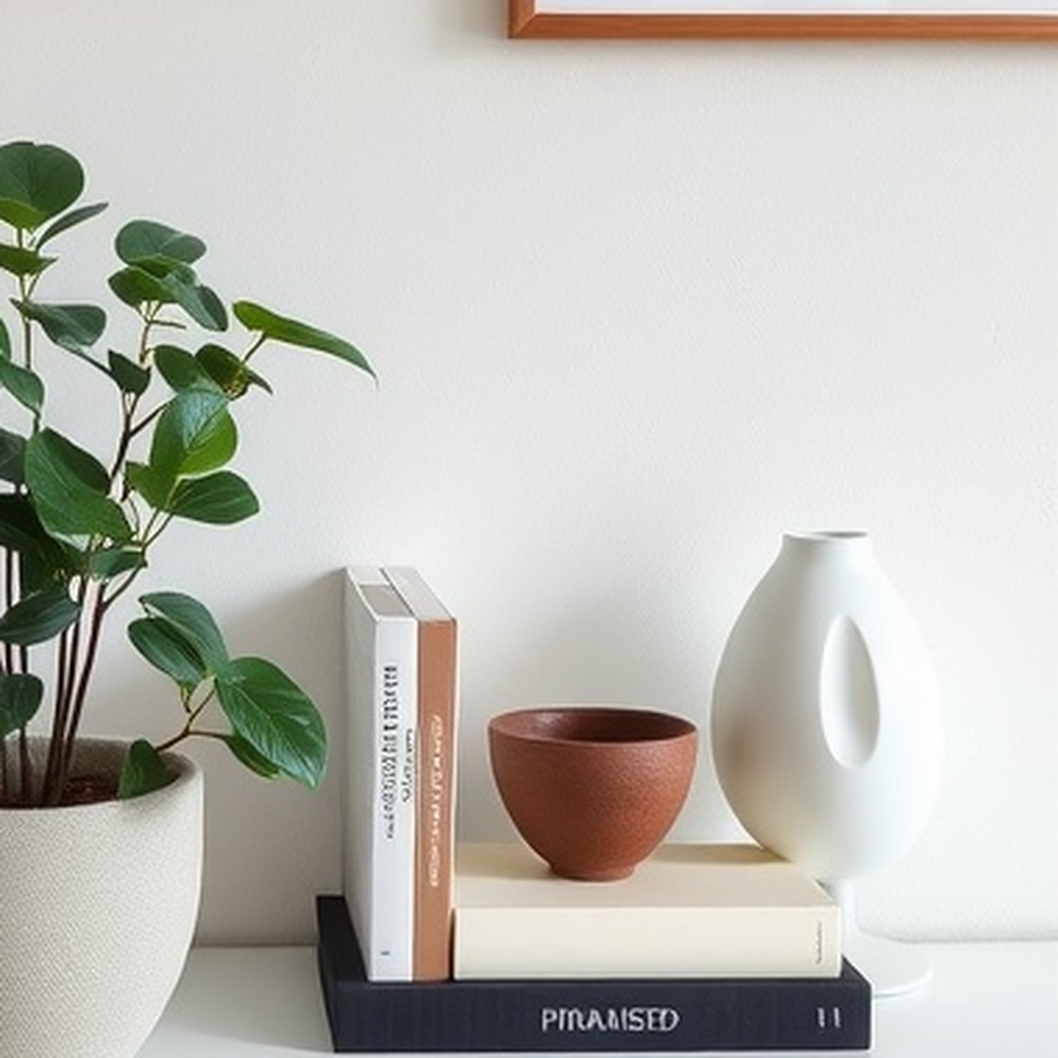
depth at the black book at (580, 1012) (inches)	57.0
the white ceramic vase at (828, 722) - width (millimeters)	108
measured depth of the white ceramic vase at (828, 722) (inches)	59.5
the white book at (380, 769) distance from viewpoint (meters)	1.451
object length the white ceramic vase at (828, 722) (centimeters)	22.0
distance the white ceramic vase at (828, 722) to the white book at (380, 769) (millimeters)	225
